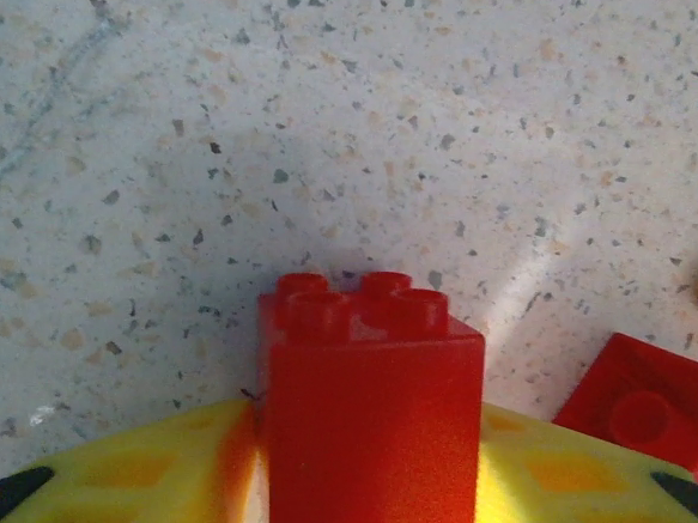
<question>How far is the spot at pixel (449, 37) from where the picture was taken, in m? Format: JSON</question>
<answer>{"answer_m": 0.09}</answer>
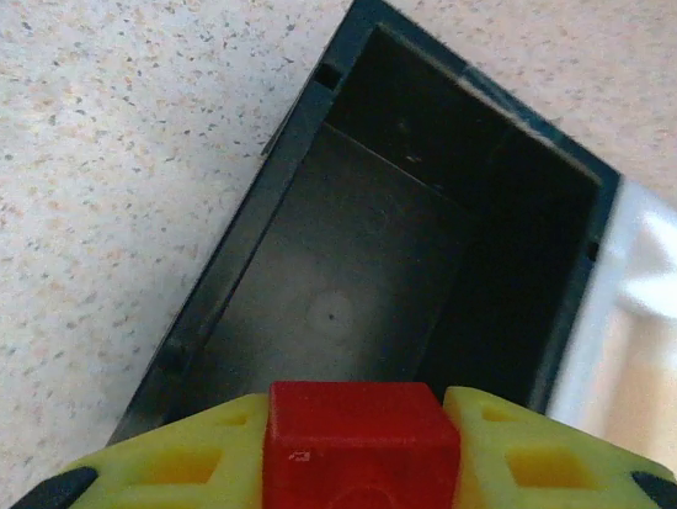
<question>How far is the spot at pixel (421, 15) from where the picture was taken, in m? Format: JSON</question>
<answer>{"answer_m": 0.25}</answer>
